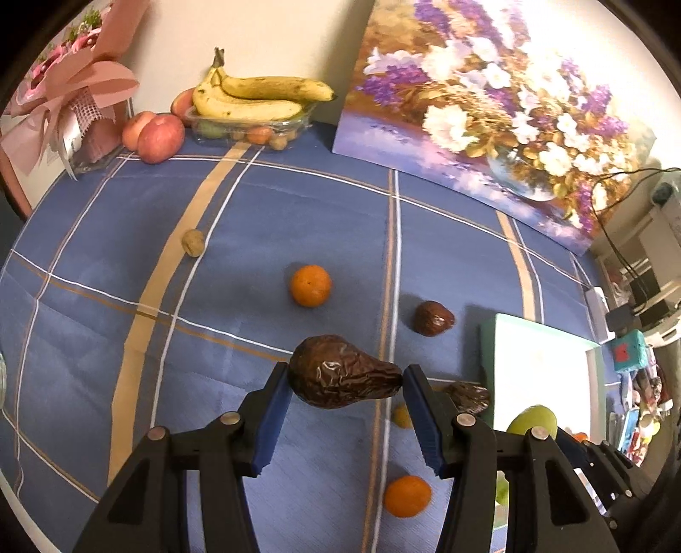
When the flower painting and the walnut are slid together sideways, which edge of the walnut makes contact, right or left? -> Right
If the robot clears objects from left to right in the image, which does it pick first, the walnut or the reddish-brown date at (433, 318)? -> The walnut
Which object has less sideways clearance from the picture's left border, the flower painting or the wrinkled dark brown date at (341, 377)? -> The wrinkled dark brown date
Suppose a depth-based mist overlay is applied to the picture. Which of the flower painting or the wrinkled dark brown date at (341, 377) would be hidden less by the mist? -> The wrinkled dark brown date
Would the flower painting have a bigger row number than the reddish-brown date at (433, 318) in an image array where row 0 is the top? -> No
